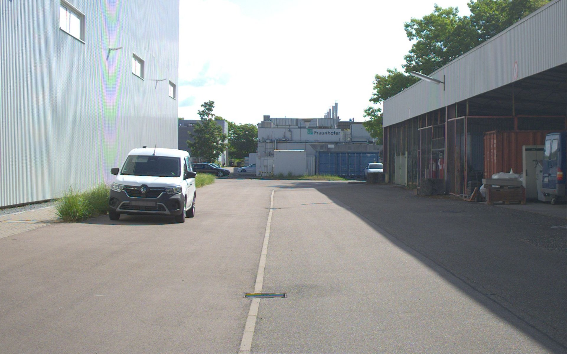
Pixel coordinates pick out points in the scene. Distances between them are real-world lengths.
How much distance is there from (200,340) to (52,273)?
5.01 m

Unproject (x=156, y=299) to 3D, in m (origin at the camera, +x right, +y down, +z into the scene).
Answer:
(-1.40, 1.40, 11.32)

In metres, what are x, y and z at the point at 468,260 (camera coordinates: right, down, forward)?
(2.81, 1.31, 15.25)

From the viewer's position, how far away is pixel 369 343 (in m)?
8.63

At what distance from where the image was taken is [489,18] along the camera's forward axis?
7722 cm

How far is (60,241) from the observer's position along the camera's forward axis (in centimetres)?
1803

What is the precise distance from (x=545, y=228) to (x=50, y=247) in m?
11.1

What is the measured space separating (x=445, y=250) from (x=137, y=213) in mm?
9210

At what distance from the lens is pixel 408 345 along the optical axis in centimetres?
854

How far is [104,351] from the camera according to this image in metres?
8.20

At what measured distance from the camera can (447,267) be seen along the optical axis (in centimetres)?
1435

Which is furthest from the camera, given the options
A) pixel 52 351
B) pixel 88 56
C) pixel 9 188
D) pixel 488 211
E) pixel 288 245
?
pixel 88 56

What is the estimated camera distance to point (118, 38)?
41973 millimetres

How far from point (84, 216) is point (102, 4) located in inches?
667

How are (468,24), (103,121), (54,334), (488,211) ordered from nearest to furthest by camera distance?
(54,334) → (488,211) → (103,121) → (468,24)

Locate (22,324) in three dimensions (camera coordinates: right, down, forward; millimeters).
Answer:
(-2381, 1380, 9312)

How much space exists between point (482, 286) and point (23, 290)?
5.38 m

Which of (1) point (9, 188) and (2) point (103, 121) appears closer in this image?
(1) point (9, 188)

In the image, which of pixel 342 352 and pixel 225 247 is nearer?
pixel 342 352

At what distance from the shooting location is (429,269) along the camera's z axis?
14089 millimetres

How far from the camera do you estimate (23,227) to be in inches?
817

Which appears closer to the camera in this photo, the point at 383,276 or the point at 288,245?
the point at 383,276

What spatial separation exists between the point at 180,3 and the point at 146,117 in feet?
53.7
